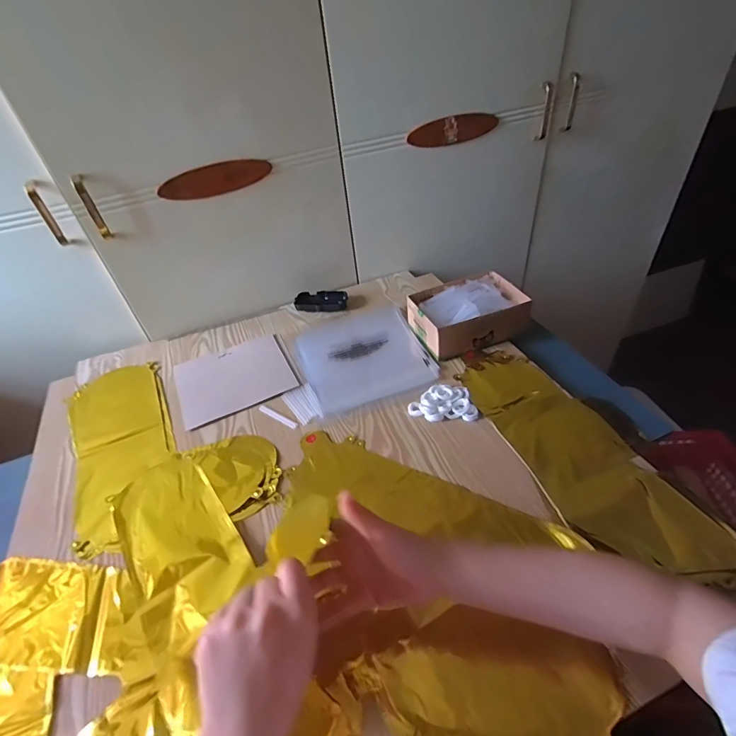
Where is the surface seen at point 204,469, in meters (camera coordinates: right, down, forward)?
(-0.238, 0.148, 0.594)

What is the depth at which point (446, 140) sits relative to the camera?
32.63 inches

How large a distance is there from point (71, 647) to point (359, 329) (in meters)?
0.61

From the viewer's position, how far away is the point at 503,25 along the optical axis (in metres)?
0.76

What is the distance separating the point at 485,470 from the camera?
55.5 centimetres

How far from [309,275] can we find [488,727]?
810 millimetres

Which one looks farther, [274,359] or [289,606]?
[274,359]

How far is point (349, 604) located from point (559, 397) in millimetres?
439

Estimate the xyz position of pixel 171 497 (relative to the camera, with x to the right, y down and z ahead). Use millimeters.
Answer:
(-270, 178, 561)

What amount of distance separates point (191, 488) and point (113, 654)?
0.20m

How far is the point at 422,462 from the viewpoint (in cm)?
57.7

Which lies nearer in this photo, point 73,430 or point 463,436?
point 463,436

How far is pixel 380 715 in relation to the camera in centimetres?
37.4

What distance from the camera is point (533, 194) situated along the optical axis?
1004 millimetres

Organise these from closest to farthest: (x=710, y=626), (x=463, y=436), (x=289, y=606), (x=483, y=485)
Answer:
(x=289, y=606) < (x=710, y=626) < (x=483, y=485) < (x=463, y=436)

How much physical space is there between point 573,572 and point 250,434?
0.47 metres

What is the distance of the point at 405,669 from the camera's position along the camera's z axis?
15.68 inches

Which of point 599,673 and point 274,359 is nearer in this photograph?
point 599,673

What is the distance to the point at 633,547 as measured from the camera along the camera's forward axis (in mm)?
467

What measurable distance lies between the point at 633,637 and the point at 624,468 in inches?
9.75

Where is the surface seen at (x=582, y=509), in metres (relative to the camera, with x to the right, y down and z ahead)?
(0.263, 0.173, 0.500)

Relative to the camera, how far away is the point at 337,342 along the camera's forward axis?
2.584 ft

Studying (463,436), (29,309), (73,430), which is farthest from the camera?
(29,309)
